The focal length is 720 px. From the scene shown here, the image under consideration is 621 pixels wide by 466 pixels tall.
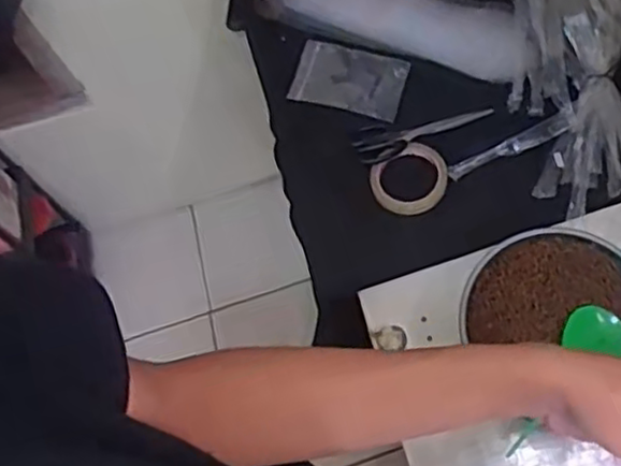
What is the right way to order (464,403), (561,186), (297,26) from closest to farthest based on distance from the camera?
(464,403), (561,186), (297,26)

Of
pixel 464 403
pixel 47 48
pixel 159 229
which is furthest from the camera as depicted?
pixel 159 229

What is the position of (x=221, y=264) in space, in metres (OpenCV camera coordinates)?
(-0.182, 0.061, 1.594)

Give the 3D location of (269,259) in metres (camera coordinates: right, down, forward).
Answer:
(-0.083, 0.051, 1.586)

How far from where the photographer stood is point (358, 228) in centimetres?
88.2

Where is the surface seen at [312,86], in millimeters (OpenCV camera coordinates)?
(3, -197, 956)

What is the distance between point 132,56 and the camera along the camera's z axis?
4.288ft

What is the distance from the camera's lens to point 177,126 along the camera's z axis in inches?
57.61

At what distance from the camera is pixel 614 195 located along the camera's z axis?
0.824 metres

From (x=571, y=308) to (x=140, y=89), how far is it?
3.085 feet

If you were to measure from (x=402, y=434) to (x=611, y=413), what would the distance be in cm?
12.6

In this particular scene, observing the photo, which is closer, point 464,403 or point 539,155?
point 464,403

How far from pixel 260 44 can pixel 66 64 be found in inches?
17.16

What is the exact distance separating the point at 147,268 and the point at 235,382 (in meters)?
1.211

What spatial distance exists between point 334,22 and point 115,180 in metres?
0.718

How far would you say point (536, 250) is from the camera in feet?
2.406

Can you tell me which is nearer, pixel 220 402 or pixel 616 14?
pixel 220 402

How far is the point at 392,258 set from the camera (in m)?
0.861

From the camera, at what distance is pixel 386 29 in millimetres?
983

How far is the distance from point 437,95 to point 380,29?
0.450ft

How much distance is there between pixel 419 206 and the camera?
872 mm

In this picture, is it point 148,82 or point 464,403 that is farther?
point 148,82

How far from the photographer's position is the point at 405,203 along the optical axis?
87.7 centimetres
